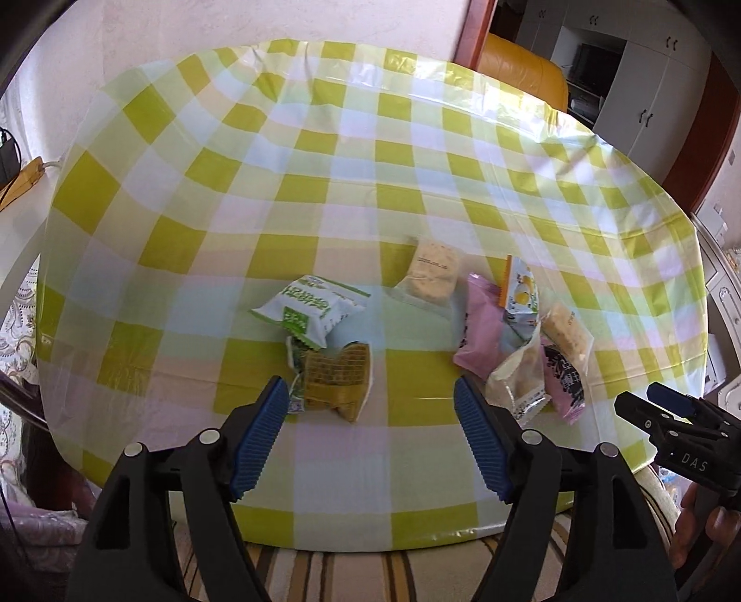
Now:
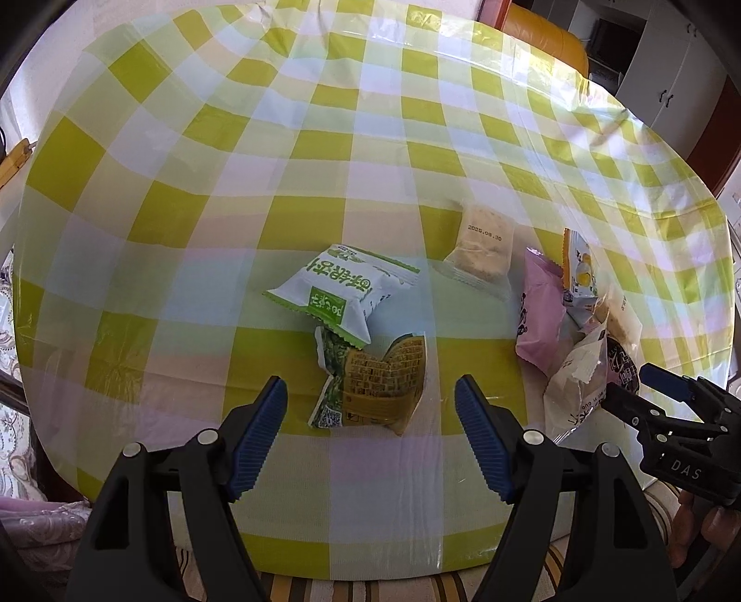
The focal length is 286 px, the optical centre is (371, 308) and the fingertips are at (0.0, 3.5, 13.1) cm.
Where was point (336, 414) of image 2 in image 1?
[299, 400]
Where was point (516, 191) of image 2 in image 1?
[473, 225]
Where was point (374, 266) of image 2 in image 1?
[334, 291]
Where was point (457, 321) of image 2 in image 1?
[404, 336]
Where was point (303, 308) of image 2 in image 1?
[279, 323]
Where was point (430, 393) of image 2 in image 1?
[377, 391]
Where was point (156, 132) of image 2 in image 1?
[163, 172]
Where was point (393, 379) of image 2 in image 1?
[339, 372]
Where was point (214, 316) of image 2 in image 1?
[209, 329]
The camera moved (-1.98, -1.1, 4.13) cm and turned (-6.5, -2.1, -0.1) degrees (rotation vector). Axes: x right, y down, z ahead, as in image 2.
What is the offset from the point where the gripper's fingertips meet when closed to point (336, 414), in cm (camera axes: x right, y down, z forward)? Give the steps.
Same point in image 1: (299, 400)
Lens distortion: small
Without the rotation = (299, 400) rotated by (6.5, 2.1, 0.1) degrees = (312, 365)
Parallax in y = 365 − 414 = -49 px
Pixels from centre = 365 − 308 = 57 px
Depth = (focal length × move down − pixels from centre × move ahead) ÷ parallax = (286 × (-1.1) − 57 × 4.13) ÷ (-49) = (-314.6 − 235.41) ÷ (-49) = -550.01 ÷ (-49) = 11.2 cm
Right of the camera ≈ -1.5 cm
Down from the camera ≈ 4.4 cm
From the fingertips = (right, down, depth) − fingertips = (-1.5, 4.4, 11.2) − (0.0, 3.5, 13.1) = (-1.5, 0.9, -1.9) cm
Between the fingers? yes
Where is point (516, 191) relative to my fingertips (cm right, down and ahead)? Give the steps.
Same point in image 1: (473, 225)
Lens distortion: too large to triangulate
Estimated depth ≈ 25.2 cm
Right of the camera ≈ 15.0 cm
Down from the camera ≈ -12.1 cm
From the fingertips = (right, down, depth) − fingertips = (15.0, -12.1, 25.2) − (0.0, 3.5, 13.1) = (15.0, -15.6, 12.1) cm
Between the fingers? no
